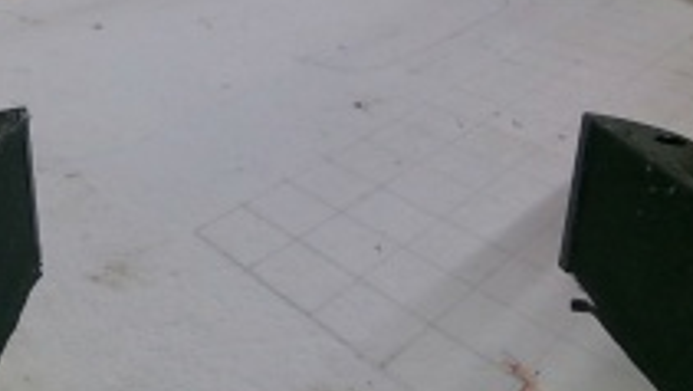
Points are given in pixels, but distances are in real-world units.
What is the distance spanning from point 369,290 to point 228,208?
5.5cm

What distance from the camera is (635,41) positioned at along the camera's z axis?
352mm

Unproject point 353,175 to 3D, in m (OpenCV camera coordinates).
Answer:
(0.001, -0.007, 0.245)

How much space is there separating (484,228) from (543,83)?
0.356ft

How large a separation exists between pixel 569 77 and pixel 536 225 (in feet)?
0.365

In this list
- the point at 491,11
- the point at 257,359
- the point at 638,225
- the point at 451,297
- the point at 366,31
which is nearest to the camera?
the point at 638,225

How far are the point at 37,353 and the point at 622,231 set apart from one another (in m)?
0.137

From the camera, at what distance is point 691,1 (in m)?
0.400

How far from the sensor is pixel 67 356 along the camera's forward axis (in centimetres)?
17.2

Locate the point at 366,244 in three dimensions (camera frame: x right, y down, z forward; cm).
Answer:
(0.5, 1.4, 21.5)

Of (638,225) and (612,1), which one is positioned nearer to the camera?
(638,225)

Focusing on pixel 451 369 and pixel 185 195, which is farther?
pixel 185 195

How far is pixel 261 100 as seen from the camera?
0.944 feet

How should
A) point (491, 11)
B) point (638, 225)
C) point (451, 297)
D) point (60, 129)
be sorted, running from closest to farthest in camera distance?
point (638, 225)
point (451, 297)
point (60, 129)
point (491, 11)

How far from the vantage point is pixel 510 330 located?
0.191m

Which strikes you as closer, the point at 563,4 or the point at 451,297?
the point at 451,297

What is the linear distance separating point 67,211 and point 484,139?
14.9cm

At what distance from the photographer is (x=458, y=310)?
0.640 feet

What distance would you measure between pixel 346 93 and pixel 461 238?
0.097 m

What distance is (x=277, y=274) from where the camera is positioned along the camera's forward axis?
202mm

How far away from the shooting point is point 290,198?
0.759 ft

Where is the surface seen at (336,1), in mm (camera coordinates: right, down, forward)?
(-6, -106, 385)

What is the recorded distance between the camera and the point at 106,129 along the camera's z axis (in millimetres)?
262
